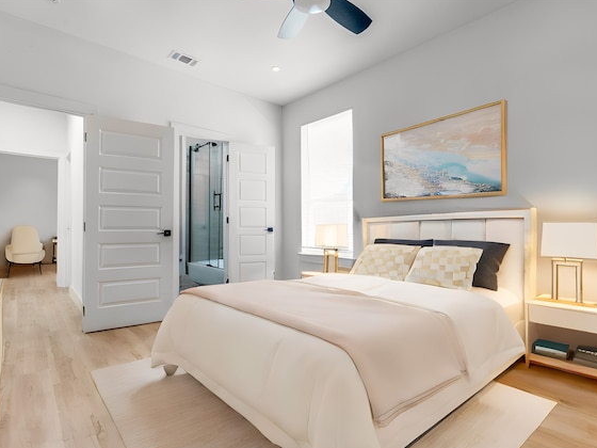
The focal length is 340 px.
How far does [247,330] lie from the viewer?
5.50 ft

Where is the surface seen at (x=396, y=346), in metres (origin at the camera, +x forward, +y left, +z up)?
(1.44, -0.41, -0.52)

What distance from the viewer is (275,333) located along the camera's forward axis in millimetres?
1548

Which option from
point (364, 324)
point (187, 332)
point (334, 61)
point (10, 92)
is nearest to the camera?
point (364, 324)

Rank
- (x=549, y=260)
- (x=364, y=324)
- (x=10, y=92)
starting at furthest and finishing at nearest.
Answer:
(x=10, y=92) → (x=549, y=260) → (x=364, y=324)

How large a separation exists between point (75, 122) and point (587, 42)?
5.62 metres

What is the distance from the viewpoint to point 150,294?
12.3 ft

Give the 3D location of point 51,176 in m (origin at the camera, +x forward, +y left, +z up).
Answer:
(7.83, 5.62, 1.08)

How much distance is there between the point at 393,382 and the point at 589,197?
2163 mm

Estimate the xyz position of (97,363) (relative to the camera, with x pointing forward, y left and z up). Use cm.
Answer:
(260, 152, -105)

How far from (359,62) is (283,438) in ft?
12.2

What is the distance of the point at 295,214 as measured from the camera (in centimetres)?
498

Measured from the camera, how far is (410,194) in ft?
11.5

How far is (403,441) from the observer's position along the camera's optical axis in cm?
139

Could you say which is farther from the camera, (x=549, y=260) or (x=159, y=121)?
(x=159, y=121)

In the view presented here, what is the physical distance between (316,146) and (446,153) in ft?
6.45

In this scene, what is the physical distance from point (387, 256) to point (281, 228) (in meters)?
2.43

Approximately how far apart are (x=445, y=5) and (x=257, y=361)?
312cm

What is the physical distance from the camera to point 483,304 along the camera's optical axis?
6.73 feet

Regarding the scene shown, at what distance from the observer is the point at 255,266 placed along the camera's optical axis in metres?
4.68

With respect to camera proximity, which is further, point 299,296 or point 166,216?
point 166,216

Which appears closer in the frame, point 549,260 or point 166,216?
point 549,260

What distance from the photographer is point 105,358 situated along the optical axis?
268 cm
